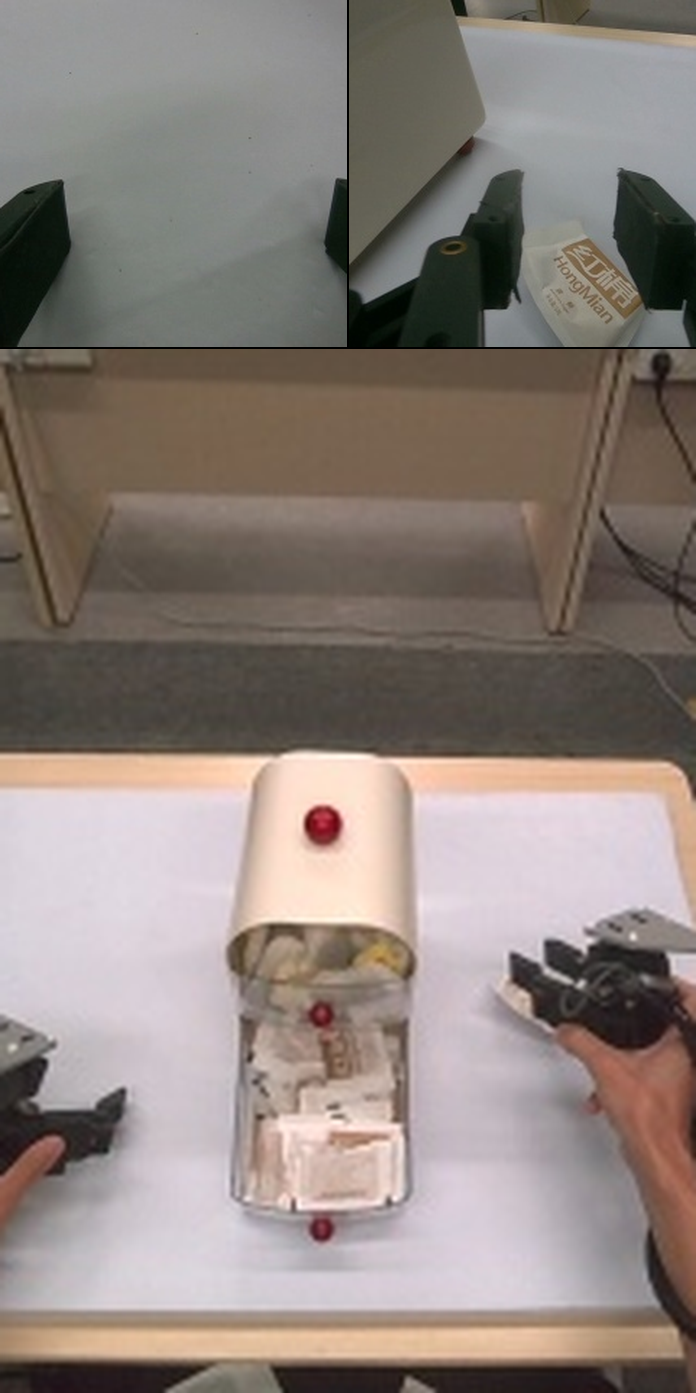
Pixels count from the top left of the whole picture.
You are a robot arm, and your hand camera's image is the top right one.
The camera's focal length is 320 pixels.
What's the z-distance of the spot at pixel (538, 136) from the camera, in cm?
Roughly 22.9 centimetres.
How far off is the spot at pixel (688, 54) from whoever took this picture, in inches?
Close to 10.7 inches.
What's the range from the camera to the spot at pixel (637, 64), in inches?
10.8 inches or so.
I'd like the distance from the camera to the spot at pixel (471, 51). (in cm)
The depth is 33.8 centimetres.
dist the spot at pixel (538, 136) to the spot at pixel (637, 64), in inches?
About 4.8 inches, straight-line.
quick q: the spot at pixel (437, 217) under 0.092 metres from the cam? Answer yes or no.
No.
